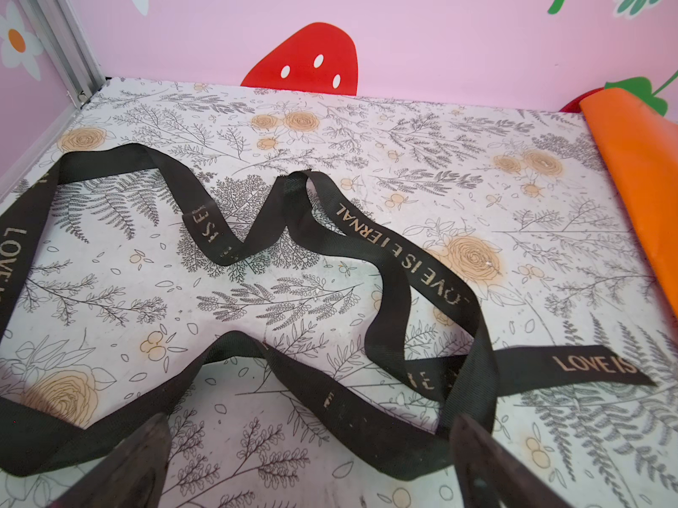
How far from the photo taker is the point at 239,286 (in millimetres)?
186

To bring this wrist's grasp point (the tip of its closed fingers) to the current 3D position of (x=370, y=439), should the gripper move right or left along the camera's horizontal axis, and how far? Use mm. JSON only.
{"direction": "right", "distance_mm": 24}

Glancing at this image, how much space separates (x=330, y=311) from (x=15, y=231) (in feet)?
0.721

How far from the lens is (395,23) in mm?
351

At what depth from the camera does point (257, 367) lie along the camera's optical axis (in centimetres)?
15.8

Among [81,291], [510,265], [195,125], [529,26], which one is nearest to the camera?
[81,291]

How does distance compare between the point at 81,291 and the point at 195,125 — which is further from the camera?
the point at 195,125

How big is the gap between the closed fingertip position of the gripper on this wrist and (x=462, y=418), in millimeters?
48

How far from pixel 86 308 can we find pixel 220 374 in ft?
0.315

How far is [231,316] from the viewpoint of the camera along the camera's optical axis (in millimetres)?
173

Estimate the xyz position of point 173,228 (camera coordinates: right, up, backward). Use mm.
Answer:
(-127, 18, -207)

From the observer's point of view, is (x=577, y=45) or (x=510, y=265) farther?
(x=577, y=45)

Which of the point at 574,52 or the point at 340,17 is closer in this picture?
the point at 340,17

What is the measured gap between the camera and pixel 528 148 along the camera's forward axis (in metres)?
0.338

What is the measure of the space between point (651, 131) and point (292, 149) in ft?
1.160

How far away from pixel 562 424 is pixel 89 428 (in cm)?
24.7

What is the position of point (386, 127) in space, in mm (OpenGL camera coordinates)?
(51, 132, -330)

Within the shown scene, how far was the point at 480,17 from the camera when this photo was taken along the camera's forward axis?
0.354 m

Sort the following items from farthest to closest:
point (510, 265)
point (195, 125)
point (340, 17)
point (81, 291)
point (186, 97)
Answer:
point (340, 17) → point (186, 97) → point (195, 125) → point (510, 265) → point (81, 291)

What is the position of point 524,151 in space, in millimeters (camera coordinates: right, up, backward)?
(199, 102, -333)

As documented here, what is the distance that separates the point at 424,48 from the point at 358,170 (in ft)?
0.673

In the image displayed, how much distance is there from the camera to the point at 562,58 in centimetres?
39.1

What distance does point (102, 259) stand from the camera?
7.21 inches

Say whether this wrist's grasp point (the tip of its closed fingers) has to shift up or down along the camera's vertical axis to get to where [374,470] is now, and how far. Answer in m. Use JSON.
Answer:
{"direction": "down", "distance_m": 0.045}

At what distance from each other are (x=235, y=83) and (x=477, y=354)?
1.323 feet

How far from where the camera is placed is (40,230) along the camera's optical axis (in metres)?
0.183

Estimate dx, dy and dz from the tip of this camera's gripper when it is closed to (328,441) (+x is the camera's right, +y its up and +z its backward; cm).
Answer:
(0.4, -3.5, -5.1)
